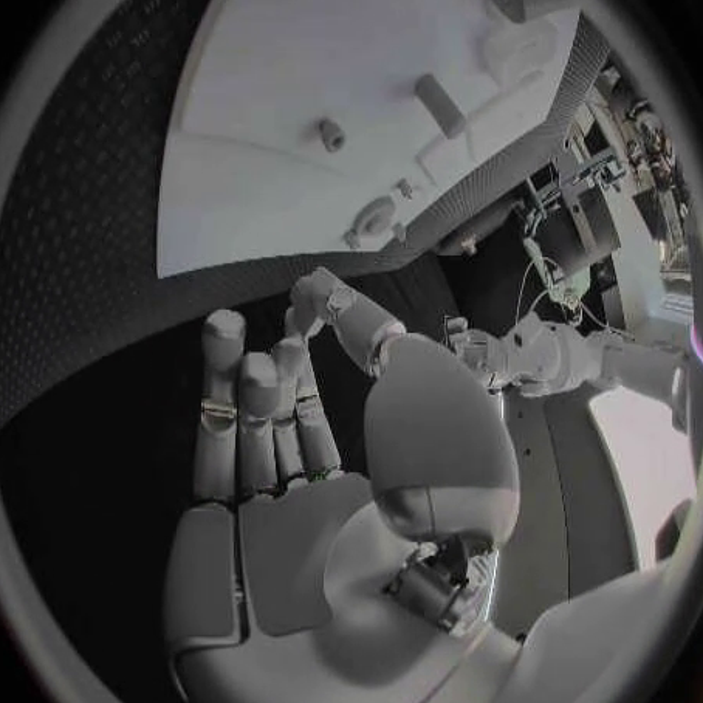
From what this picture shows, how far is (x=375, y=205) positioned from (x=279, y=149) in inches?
6.49

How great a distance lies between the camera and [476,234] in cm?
139.1

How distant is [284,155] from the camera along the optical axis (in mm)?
111

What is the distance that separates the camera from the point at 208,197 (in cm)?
10.1

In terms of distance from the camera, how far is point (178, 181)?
0.252 feet

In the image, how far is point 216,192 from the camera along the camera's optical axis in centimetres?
10.2

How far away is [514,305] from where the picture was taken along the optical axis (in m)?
2.007

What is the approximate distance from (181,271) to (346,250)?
0.251 m

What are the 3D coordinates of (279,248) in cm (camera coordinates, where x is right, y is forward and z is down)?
(-7.9, 21.1, -9.2)

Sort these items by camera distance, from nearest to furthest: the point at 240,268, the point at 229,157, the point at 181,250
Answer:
the point at 229,157 < the point at 181,250 < the point at 240,268

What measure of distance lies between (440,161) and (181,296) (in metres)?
0.314

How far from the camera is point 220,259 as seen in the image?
161 millimetres

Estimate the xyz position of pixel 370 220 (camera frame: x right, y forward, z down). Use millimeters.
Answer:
(26, 251, -136)

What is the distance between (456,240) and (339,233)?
1375mm

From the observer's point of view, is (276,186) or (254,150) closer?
(254,150)

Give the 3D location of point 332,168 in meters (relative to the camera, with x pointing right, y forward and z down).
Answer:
(-0.014, 0.139, -0.115)

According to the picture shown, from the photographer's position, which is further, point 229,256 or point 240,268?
point 240,268

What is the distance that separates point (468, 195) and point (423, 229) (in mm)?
133

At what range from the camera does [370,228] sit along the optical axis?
25.5cm

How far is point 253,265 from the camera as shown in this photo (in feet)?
0.695

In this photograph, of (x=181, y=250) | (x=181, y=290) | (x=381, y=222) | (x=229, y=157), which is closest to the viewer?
(x=229, y=157)

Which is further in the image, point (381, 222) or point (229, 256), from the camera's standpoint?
point (381, 222)

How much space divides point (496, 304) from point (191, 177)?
2833mm
